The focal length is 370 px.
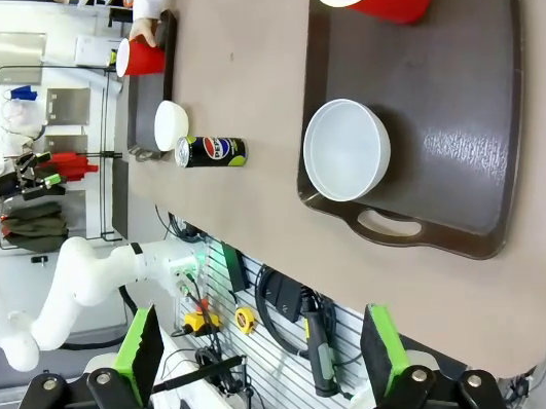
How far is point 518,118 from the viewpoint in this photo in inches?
11.11

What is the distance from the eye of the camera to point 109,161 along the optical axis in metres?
4.06

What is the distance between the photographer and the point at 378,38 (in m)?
0.41

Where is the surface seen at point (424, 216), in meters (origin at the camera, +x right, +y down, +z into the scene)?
(0.167, 0.013, 0.390)

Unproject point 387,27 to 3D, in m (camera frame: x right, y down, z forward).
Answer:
(0.138, -0.212, 0.400)

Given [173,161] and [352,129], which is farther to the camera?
[173,161]

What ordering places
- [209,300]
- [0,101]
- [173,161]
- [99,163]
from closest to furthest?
[173,161]
[209,300]
[0,101]
[99,163]

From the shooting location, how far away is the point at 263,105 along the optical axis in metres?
0.60

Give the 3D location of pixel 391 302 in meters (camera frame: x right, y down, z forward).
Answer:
(0.146, 0.119, 0.432)

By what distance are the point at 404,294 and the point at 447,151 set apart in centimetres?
17.3

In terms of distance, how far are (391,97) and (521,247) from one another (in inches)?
8.69

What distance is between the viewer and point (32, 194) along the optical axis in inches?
30.25

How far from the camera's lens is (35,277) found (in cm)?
377.2

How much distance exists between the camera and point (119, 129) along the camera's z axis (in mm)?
3990

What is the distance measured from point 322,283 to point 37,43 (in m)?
4.02

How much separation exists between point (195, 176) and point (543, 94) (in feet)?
2.19

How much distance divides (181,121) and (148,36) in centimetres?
25.7

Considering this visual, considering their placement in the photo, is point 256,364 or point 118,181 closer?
point 256,364

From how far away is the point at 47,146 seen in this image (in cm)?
359.8

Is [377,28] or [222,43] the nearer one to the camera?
[377,28]

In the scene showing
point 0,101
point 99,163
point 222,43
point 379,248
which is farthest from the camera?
point 99,163

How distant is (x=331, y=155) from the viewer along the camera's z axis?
0.46 meters

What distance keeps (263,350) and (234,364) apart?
10.1 centimetres
